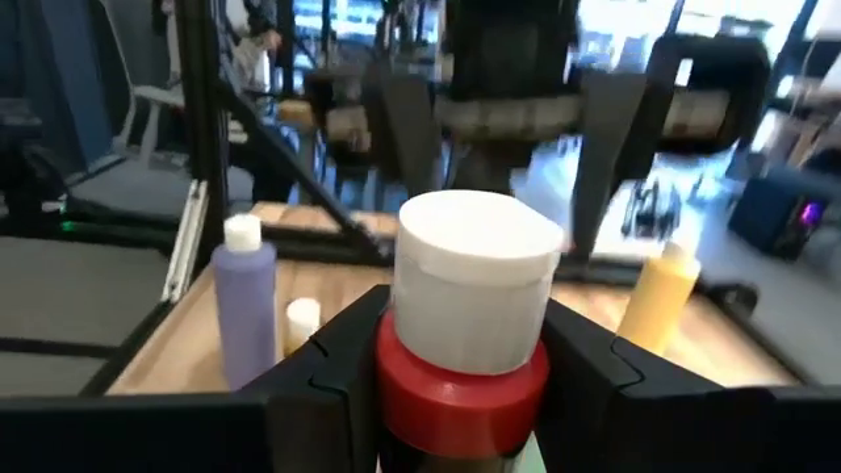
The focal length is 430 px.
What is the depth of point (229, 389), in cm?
39.3
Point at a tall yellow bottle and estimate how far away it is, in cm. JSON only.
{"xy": [661, 294], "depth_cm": 43.8}
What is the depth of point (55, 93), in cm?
256.3
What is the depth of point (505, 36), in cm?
17.7
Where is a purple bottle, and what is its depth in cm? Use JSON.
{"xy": [243, 256], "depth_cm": 34.0}
